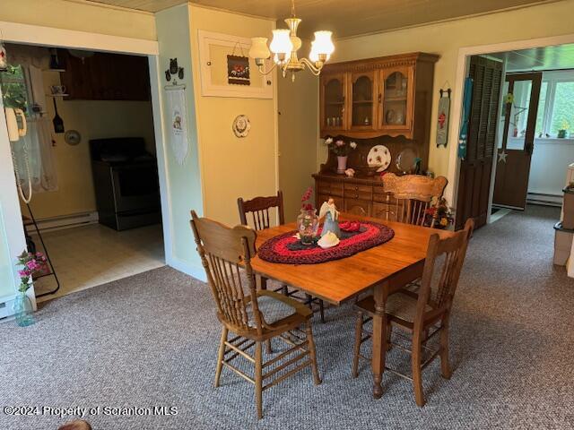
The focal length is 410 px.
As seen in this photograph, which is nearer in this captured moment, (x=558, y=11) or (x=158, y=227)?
(x=558, y=11)

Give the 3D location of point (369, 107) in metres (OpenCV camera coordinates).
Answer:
(0.88, -1.16, 4.42)

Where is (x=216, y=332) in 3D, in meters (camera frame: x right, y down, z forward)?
(-0.49, 0.82, 2.86)

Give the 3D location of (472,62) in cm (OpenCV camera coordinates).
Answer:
(195, -161, 432)

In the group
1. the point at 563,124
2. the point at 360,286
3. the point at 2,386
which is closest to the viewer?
the point at 360,286

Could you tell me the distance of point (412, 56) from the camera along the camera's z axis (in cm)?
395

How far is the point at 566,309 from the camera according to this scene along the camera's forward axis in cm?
313

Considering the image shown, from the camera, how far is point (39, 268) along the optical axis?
10.2 feet

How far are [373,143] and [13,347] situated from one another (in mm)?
3910

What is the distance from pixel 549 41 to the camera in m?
3.50

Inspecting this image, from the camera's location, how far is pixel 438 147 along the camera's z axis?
4363 mm

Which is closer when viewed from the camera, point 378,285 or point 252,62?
point 378,285

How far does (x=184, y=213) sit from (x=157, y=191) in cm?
210

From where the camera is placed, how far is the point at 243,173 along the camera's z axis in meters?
3.87

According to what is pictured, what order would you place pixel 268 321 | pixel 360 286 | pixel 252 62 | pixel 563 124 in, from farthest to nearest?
pixel 563 124 → pixel 252 62 → pixel 268 321 → pixel 360 286

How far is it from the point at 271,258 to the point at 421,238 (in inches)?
39.2

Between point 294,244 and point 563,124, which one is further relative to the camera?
point 563,124

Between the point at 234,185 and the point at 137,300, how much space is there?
1.30m

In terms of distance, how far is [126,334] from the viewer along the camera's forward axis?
2871 millimetres

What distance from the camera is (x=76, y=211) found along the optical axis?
227 inches

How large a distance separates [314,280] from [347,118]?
3018mm

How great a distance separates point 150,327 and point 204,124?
5.56 feet

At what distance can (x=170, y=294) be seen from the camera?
3.51 meters
